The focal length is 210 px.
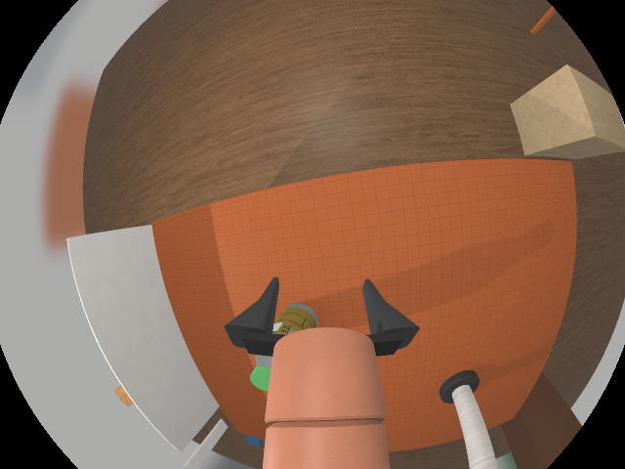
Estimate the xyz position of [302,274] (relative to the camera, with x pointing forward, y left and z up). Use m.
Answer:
(0.315, 0.016, -0.061)

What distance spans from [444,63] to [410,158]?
0.758 m

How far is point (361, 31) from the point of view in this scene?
2.836 ft

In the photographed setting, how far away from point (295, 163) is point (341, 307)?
3.121 ft

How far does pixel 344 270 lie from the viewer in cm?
29.9

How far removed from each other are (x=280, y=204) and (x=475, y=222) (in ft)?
0.985

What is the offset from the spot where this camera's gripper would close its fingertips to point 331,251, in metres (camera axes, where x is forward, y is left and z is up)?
(0.138, -0.020, 0.015)

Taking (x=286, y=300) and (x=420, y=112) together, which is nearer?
(x=286, y=300)

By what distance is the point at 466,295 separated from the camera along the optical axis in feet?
0.842

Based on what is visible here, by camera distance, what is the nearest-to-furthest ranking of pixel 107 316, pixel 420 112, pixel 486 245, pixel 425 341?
pixel 486 245
pixel 425 341
pixel 107 316
pixel 420 112

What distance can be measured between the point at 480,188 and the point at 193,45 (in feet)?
8.023

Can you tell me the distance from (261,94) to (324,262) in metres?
1.273

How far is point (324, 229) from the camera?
297 millimetres

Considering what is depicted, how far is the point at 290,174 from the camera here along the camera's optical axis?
1.114 m

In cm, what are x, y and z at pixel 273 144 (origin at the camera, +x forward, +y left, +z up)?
(111.2, 22.6, 52.8)

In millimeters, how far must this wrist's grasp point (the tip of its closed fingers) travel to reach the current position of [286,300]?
188

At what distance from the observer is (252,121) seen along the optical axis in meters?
1.124

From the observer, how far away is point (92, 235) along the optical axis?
0.315 metres

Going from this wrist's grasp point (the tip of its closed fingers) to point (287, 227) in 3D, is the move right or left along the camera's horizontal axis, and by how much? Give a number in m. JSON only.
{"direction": "left", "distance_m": 0.045}

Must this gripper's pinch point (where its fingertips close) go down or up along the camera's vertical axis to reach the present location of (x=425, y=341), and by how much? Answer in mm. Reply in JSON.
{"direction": "down", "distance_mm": 142}

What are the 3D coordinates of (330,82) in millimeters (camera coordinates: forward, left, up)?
(981, -106, 893)

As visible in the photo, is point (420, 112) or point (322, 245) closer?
point (322, 245)

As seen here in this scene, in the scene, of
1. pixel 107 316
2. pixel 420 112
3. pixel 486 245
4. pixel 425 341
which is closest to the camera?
pixel 486 245

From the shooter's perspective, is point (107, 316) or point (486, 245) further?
point (107, 316)

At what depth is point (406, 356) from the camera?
0.292 meters

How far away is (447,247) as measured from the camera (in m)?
0.257

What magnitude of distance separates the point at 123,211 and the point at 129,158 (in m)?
0.588
